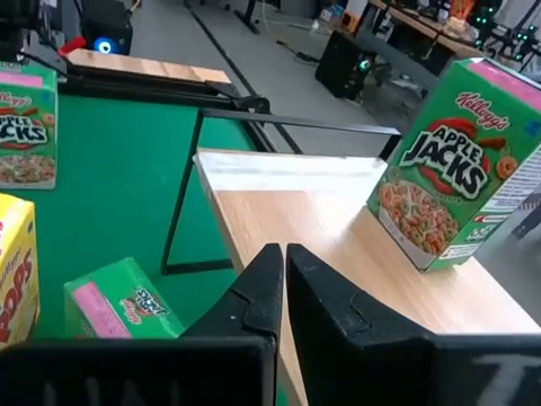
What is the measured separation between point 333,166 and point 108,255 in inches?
9.05

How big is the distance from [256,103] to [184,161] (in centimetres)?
22.8

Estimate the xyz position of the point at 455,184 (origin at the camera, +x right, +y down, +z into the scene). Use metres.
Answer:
(0.113, -0.011, 0.227)

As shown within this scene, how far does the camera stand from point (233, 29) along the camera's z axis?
14.029 ft

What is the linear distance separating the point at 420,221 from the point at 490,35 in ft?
12.02

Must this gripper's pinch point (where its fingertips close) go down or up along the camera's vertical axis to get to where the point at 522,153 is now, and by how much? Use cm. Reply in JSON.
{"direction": "up", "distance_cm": 4.3}

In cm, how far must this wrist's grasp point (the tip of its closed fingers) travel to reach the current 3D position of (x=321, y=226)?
14.9

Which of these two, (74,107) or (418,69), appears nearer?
(74,107)

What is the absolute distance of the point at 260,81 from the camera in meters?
3.26

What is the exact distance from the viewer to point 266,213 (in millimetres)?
245

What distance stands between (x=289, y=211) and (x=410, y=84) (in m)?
3.94

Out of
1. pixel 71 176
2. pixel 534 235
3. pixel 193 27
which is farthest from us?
pixel 193 27

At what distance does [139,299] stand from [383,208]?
18.5cm

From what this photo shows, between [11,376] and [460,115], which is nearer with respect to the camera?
[11,376]

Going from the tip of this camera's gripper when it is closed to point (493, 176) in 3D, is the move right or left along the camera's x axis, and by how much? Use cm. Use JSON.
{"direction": "right", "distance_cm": 11.8}

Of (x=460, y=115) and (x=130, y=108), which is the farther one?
(x=130, y=108)

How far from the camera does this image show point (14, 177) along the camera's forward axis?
0.36 metres

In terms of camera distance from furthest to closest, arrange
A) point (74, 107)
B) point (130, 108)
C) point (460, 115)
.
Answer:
point (130, 108) → point (74, 107) → point (460, 115)

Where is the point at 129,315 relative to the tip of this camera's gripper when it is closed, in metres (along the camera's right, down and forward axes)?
(-0.077, 0.038, 0.071)

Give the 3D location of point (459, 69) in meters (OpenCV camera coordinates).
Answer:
(0.113, -0.080, 0.222)

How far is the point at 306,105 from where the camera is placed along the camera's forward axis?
3.17m

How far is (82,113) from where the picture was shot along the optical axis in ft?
1.69

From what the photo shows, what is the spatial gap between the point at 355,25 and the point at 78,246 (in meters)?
3.99

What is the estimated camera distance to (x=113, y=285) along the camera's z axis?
191 millimetres

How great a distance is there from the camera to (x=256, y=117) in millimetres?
275

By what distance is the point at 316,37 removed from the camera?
16.054 feet

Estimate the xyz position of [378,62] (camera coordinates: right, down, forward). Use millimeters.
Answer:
(1081, -1414, 3710)
